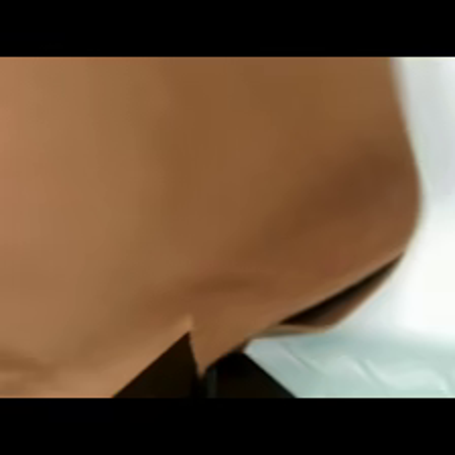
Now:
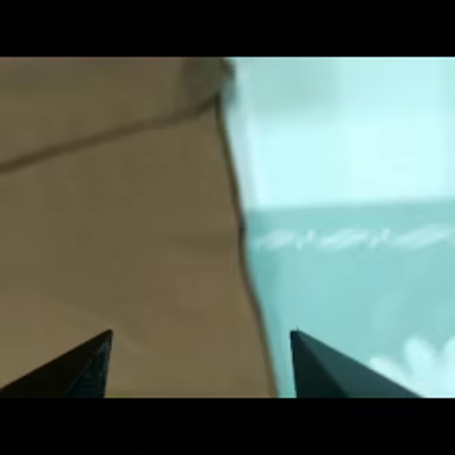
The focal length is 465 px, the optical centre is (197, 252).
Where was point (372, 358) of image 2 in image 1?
out of view
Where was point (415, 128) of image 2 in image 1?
out of view
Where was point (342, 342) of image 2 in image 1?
out of view
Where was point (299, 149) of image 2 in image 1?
out of view
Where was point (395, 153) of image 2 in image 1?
out of view
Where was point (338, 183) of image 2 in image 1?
out of view
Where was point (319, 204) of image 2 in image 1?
out of view
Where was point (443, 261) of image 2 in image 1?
out of view
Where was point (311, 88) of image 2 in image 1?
out of view
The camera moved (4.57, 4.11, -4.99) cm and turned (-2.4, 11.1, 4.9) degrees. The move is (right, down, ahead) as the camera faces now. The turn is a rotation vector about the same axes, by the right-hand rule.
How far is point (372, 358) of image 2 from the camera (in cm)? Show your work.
In image 1: out of view, so can't triangulate
Estimated depth: about 26.5 cm
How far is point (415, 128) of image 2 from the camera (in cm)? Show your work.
In image 1: out of view, so can't triangulate
Estimated depth: about 21.7 cm
